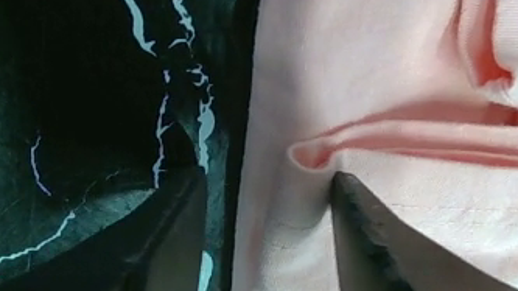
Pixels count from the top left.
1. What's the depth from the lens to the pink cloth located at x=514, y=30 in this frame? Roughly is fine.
Roughly 14 centimeters.
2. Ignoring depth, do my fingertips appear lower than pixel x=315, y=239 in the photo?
No.
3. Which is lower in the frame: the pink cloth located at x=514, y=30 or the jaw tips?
The jaw tips.
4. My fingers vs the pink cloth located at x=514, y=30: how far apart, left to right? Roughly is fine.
6 centimeters right.
